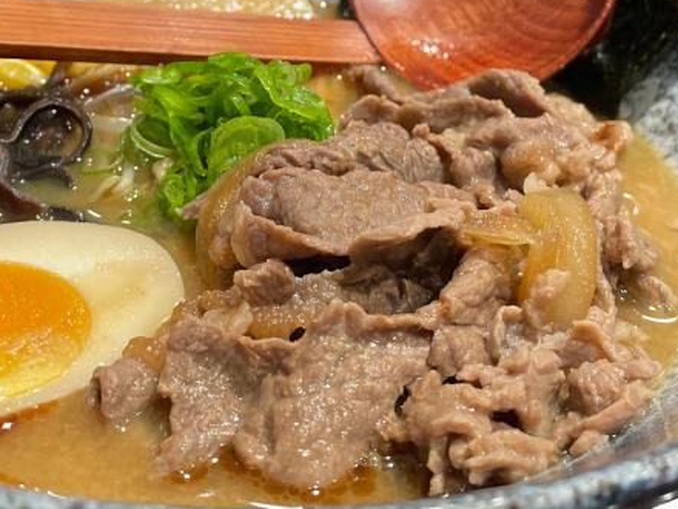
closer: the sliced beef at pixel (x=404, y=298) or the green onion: sliced beef
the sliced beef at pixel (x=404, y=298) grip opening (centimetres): 9
